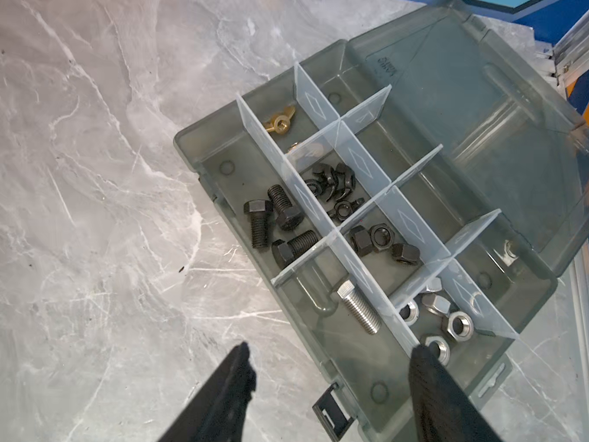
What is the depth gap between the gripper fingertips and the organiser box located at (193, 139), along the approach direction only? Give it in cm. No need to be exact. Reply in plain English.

20 cm more.

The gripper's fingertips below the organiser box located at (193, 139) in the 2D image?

Yes.

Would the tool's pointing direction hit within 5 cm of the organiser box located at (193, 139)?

No.

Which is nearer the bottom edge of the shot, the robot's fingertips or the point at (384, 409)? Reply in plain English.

The point at (384, 409) is closer to the bottom edge than the robot's fingertips.

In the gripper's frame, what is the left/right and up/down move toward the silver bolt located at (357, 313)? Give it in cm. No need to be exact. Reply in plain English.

Move 3 cm right and 12 cm down.

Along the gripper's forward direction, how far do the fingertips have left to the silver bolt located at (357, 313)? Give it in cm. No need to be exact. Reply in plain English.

The silver bolt located at (357, 313): 12 cm.

